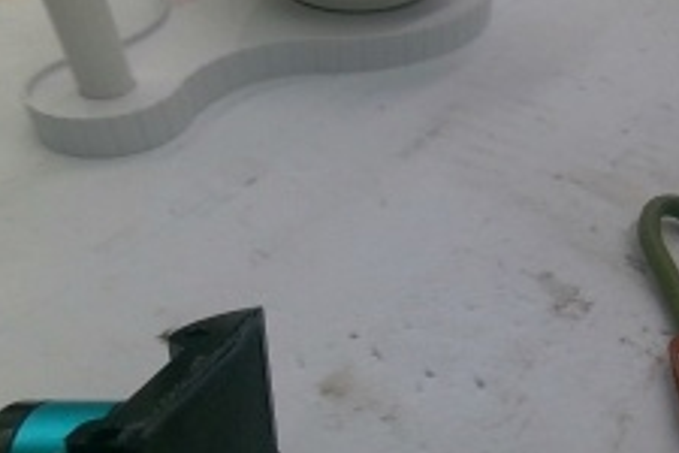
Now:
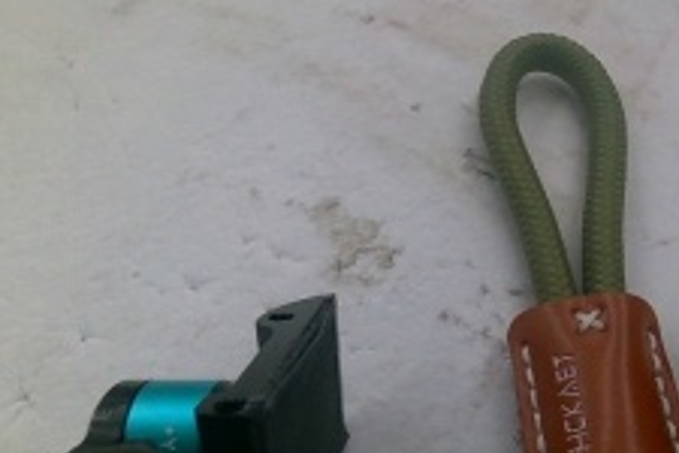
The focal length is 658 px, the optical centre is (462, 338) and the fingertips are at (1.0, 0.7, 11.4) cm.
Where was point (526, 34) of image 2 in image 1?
[662, 194]
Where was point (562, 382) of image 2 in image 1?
out of view
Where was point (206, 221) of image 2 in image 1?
[473, 275]
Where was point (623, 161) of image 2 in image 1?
out of view
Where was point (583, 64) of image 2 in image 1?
out of view
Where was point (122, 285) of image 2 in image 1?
[426, 302]
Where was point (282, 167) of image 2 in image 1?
[515, 251]
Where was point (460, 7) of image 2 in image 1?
[614, 176]
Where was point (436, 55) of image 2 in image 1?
[603, 202]
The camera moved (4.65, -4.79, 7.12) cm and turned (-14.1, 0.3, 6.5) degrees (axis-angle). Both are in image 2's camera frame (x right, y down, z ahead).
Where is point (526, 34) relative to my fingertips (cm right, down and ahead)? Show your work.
Same point in image 1: (662, 194)
Lens distortion: small
Without the rotation = (662, 194) rotated by (14.1, -0.3, -6.5) degrees = (648, -13)
Shift in x = 648 − 526 = 122 px
Pixels from centre = 648 − 462 = 186 px
Depth = (focal length × move right − pixels from centre × move ahead) ÷ shift = (658 × 4.65 − 186 × 7.12) ÷ 122 = (3059.7 − 1324.32) ÷ 122 = 1735.38 ÷ 122 = 14.2 cm
Right of the camera = (x − centre x) × depth ÷ focal length = (526 − 462) × 14.2 ÷ 658 = 1.4 cm
Down from the camera = (y − centre y) × depth ÷ focal length = (34 − 338) × 14.2 ÷ 658 = -6.6 cm
From the fingertips = (right, down, depth) − fingertips = (1.4, -6.6, 14.2) − (1.0, 0.7, 11.4) = (0.4, -7.3, 2.8) cm
If I closed now, would that point be between the fingertips? no
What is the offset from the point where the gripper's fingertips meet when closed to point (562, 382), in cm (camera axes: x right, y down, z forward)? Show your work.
Same point in image 1: out of view, so can't triangulate
Estimated depth ≈ 9.7 cm
Right of the camera = (x − centre x) × depth ÷ focal length = (562 − 462) × 9.7 ÷ 658 = 1.5 cm
Down from the camera = (y − centre y) × depth ÷ focal length = (382 − 338) × 9.7 ÷ 658 = 0.6 cm
From the fingertips = (right, down, depth) − fingertips = (1.5, 0.6, 9.7) − (1.0, 0.7, 11.4) = (0.5, -0.1, -1.7) cm
If I closed now, would that point be between the fingertips? yes
